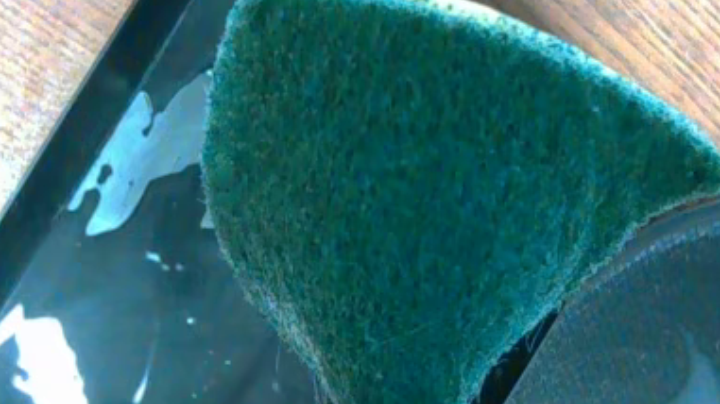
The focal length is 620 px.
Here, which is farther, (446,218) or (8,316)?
(8,316)

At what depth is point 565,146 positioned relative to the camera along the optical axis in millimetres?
69

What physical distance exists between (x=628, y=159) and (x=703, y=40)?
260mm

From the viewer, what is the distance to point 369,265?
0.229 feet

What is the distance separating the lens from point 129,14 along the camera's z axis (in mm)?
191

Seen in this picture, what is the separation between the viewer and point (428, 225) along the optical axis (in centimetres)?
6.9

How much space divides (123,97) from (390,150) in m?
0.18

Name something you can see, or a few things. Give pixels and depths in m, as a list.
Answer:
- green scouring sponge (403, 191): 0.069 m

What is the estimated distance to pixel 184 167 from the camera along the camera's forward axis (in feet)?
0.78

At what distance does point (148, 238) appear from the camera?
23.9 cm

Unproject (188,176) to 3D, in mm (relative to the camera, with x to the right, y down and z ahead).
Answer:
(-66, -10, 239)

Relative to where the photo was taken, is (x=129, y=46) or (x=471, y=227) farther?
(x=129, y=46)

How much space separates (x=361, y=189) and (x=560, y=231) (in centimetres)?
2.3

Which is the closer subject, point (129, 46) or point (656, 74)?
point (129, 46)

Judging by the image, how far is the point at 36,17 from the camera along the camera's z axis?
0.730 ft

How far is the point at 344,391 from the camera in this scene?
0.238 ft

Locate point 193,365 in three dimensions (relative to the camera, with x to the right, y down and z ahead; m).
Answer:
(-0.067, 0.066, 0.249)

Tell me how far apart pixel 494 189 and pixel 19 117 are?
8.27 inches
